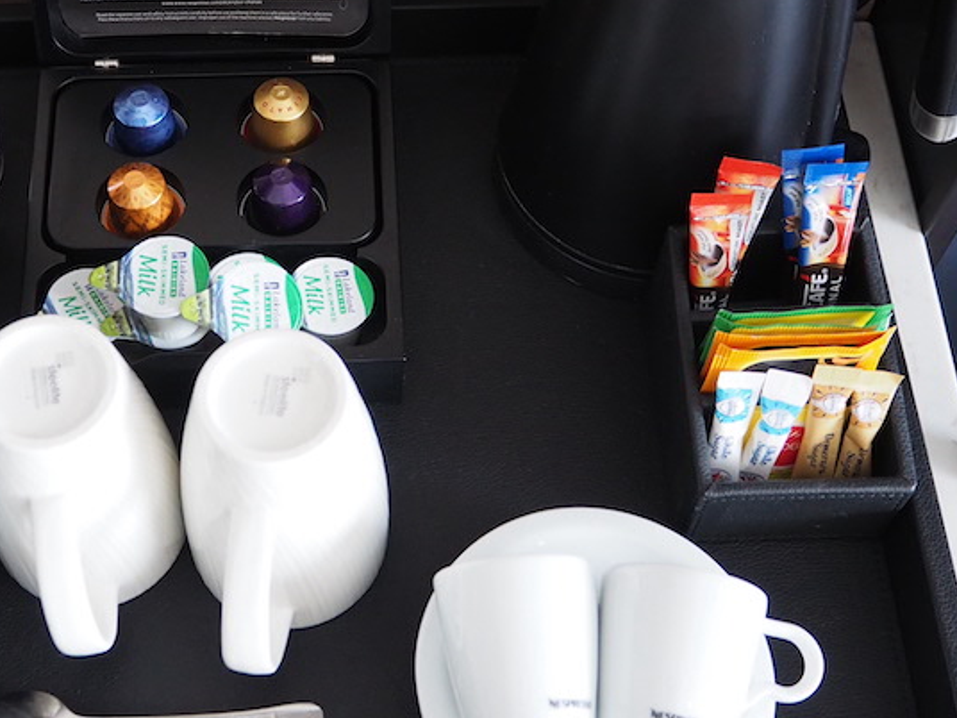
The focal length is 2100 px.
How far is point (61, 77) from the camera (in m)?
0.922
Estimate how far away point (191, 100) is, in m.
0.920
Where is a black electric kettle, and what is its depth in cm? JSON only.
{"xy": [722, 13], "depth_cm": 77.6}
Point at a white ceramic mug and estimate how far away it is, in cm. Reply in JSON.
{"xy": [72, 474], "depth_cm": 73.6}
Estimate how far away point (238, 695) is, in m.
0.807
